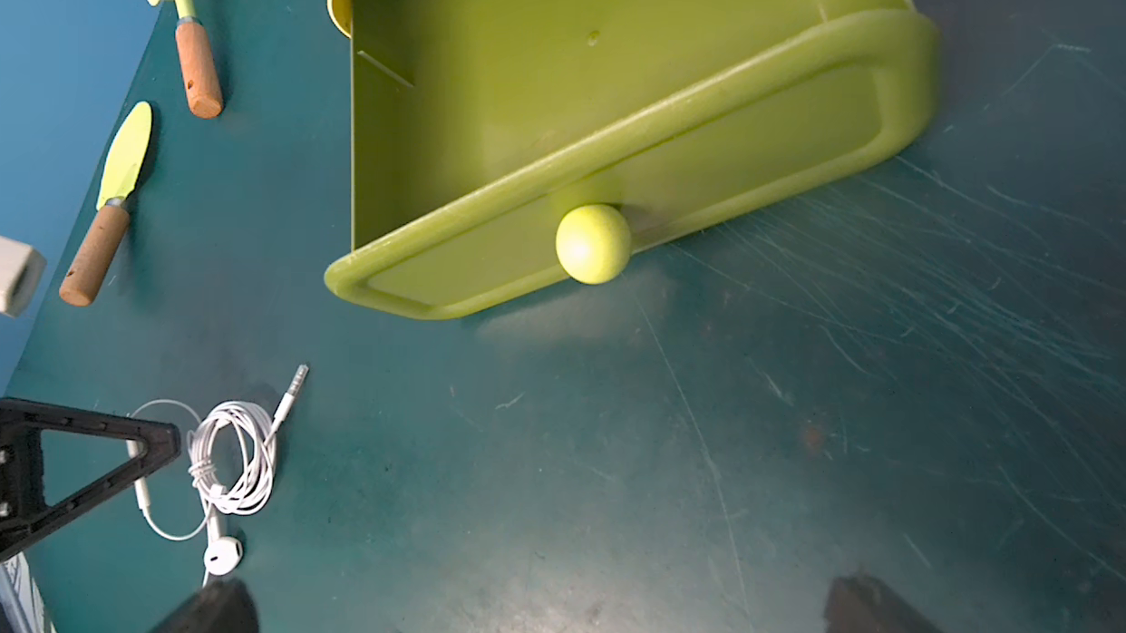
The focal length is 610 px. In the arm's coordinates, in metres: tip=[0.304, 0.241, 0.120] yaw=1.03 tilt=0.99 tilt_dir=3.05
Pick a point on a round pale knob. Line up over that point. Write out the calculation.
Round pale knob: at (592, 242)
Spot straight below the gripper: (732, 592)
Error right in the image ~ -0.015 m
Error up in the image ~ 0.091 m
Image right, in the arm's axes = (cos(yaw), sin(yaw)) = (cos(1.03), sin(1.03)) = (0.515, 0.857)
Image up, in the arm's axes = (-sin(yaw), cos(yaw)) = (-0.857, 0.515)
Move = error right * image right + error up * image up = -0.015 * (0.515, 0.857) + 0.091 * (-0.857, 0.515) = (-0.086, 0.034) m
Goal = tip + move = (0.304, 0.241) + (-0.086, 0.034) = (0.218, 0.275) m
Length of the move = sqrt((-0.086)**2 + 0.034**2) = 0.092 m
Lined up before the move (within 0.02 m)? 0.092 >= 0.02, so no
